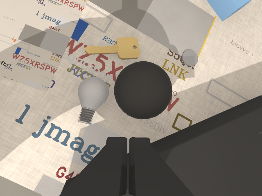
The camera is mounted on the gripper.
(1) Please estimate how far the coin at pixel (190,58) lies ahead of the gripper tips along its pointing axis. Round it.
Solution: 5 inches
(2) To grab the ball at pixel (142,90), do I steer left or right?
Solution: right
